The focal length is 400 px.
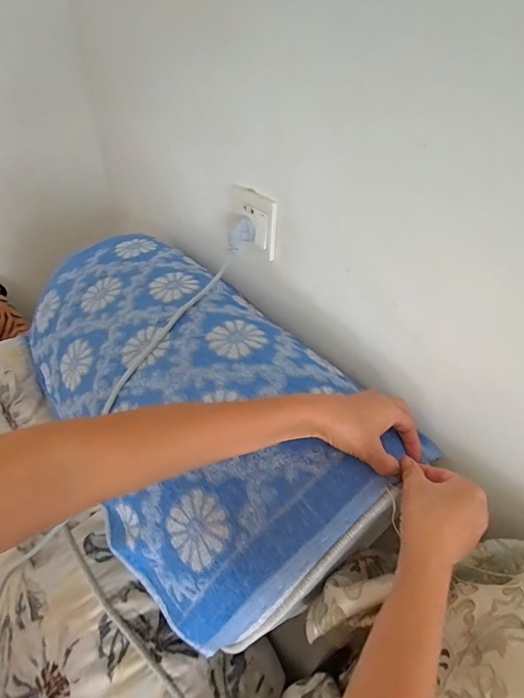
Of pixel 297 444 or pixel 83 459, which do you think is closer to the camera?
pixel 83 459

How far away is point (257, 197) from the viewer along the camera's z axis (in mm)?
553

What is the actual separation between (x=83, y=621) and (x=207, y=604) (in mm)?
268

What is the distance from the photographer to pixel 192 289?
2.015 feet

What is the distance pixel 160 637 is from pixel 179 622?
0.410 feet

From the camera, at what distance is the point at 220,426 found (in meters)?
0.340

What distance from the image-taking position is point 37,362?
69.6cm

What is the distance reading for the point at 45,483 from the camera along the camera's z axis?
0.899 ft

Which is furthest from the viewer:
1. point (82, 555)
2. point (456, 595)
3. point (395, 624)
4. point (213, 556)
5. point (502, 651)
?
point (82, 555)

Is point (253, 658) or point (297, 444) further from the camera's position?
point (253, 658)

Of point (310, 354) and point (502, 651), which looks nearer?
point (502, 651)

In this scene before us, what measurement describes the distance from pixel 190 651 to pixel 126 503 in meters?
0.221

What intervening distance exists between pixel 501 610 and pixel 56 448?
0.373 m

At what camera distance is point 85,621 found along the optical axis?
1.796ft

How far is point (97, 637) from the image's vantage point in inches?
21.02

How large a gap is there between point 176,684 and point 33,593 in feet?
0.862

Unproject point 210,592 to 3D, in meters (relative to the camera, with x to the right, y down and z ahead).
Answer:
(-0.051, 0.246, 0.398)

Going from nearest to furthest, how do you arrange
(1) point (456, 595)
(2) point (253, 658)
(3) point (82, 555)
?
(1) point (456, 595) < (2) point (253, 658) < (3) point (82, 555)

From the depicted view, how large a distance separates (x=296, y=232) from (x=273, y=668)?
0.578 meters

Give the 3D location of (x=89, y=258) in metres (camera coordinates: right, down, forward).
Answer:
(-0.314, -0.165, 0.721)

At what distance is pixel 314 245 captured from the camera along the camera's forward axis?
0.551 meters

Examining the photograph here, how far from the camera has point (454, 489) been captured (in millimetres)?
344

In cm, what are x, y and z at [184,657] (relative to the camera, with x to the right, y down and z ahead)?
(-10.0, 39.5, 50.6)
